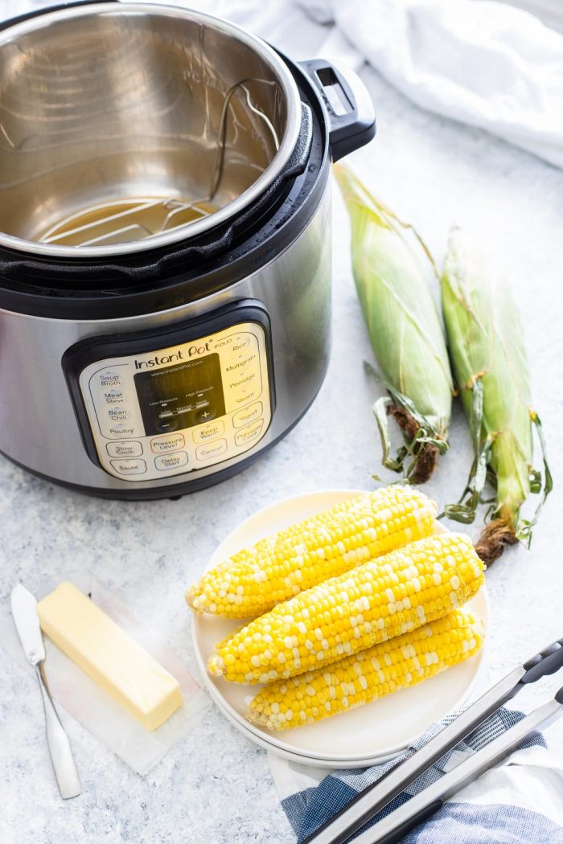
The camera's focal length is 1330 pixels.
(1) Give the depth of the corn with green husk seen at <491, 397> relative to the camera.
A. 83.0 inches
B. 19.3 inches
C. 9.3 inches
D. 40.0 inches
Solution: D
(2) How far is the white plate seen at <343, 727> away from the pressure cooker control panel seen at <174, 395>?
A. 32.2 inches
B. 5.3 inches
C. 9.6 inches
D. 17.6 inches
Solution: C
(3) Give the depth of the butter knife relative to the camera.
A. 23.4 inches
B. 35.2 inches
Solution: B
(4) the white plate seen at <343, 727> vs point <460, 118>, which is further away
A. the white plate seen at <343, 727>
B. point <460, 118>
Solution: B
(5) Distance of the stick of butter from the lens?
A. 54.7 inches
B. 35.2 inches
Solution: B
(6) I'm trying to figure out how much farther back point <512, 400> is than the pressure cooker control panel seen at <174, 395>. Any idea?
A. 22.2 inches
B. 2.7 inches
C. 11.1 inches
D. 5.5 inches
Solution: D
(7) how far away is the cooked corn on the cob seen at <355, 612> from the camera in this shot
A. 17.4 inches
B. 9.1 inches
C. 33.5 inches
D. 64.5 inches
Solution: C
